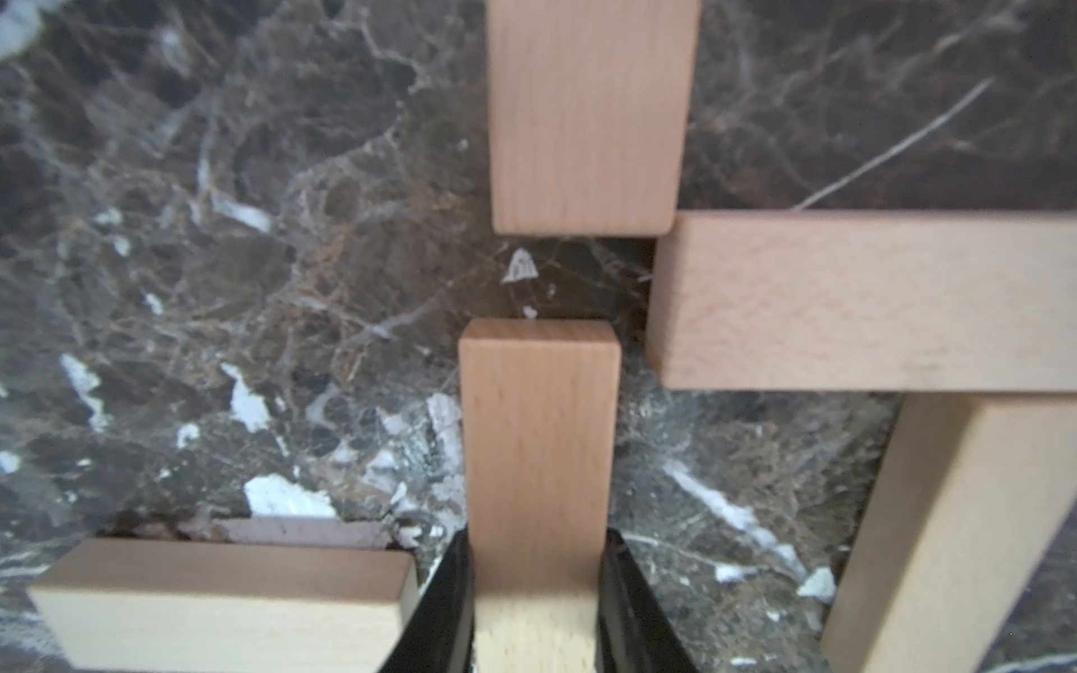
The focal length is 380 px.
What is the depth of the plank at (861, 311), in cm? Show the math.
Real span ≈ 3.1 cm
Edges: (861, 389), (863, 212)
Span in the image = √((863 - 861)² + (389 - 212)²) = 177 px
Depth = focal length · real span / span in the image = 380 · 3.1 / 177 = 6.7 cm
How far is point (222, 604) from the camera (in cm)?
9.0
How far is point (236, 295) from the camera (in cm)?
7.9
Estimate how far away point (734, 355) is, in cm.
6.9
